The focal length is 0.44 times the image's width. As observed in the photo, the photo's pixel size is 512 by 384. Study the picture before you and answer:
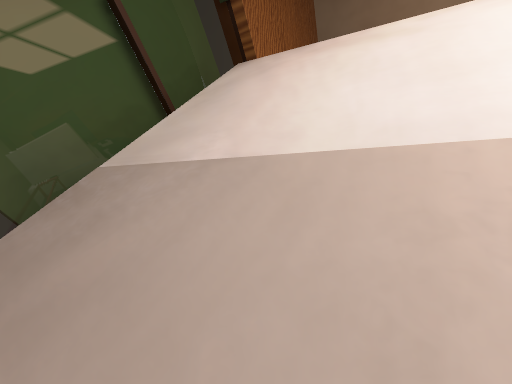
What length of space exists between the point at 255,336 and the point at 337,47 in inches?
32.29

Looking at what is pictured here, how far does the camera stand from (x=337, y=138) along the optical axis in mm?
305

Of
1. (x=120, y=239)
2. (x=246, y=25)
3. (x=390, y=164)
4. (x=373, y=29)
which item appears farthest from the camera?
(x=246, y=25)

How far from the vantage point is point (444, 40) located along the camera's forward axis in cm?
48.3

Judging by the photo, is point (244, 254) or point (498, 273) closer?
point (498, 273)

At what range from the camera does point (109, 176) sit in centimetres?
40.8

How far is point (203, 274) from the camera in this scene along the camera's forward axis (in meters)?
0.19

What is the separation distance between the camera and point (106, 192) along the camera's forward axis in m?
0.36

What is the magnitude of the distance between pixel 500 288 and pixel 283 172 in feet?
0.62

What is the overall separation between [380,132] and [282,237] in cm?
19.6

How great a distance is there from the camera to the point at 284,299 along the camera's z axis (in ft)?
0.50

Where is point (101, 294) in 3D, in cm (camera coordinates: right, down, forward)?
(-13.4, 8.9, 20.2)

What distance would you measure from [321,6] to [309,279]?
4031mm

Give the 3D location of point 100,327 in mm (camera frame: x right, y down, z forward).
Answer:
(-118, 103, 177)

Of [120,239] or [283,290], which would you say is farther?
[120,239]

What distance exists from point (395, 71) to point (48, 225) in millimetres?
621

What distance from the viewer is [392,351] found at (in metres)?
0.12

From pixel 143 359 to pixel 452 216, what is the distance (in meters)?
0.23

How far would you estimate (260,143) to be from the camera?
0.36 m

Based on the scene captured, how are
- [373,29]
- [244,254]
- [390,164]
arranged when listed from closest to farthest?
1. [244,254]
2. [390,164]
3. [373,29]

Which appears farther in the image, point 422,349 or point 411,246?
point 411,246

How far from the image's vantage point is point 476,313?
0.393 feet

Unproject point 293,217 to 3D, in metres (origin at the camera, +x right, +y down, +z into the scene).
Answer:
(0.033, 0.023, 0.208)
